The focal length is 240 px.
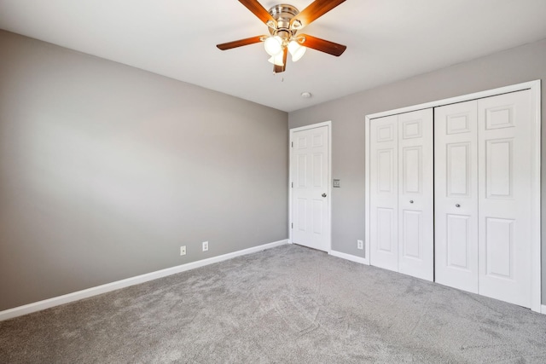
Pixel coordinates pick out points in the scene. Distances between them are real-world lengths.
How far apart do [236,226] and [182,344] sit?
200 cm

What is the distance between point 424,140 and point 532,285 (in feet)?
5.57

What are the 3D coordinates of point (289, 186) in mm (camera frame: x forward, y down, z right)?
(4398, 79, 306)

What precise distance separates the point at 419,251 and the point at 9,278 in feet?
13.6

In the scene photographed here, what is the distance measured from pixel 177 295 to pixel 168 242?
2.41ft

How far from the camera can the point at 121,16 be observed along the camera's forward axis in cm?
189

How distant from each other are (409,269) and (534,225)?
4.15ft

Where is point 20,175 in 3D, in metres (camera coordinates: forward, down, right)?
(2.11, -0.06, -2.23)

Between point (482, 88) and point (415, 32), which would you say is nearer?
point (415, 32)

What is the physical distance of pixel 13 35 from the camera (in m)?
2.09

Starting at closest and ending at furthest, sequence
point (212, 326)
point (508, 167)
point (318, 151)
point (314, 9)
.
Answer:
point (314, 9) → point (212, 326) → point (508, 167) → point (318, 151)

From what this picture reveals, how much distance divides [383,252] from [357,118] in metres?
1.90

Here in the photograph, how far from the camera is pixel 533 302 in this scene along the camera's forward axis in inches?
86.4

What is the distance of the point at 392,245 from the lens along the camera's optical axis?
313 centimetres

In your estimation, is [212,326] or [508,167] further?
[508,167]

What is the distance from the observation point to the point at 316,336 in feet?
5.99

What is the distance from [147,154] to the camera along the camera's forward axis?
9.18 ft

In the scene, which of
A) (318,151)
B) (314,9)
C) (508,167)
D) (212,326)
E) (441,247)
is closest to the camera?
(314,9)

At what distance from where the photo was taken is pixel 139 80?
2746 mm

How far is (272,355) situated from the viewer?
1.63 m

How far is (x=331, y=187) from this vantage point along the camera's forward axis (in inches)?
148

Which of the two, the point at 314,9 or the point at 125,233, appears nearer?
the point at 314,9

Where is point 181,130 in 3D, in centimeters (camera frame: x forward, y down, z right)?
(307, -67, -118)
